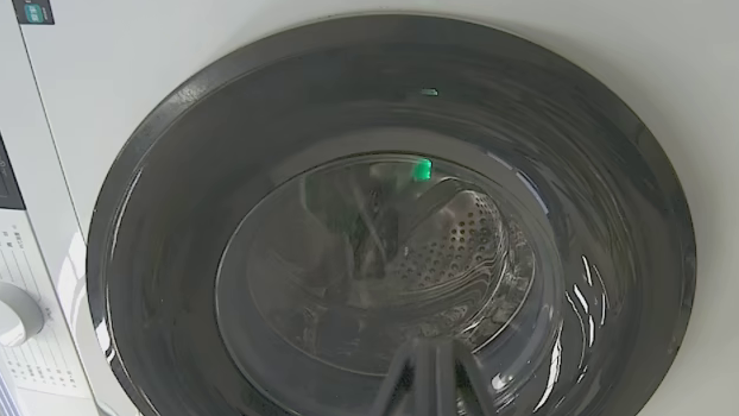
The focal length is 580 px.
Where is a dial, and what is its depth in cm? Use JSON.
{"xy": [4, 312], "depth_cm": 44.8}
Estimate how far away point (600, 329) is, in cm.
47.6
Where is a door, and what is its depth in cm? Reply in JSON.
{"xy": [393, 83], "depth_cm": 35.3}
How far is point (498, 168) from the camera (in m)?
0.410
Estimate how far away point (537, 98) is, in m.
0.358
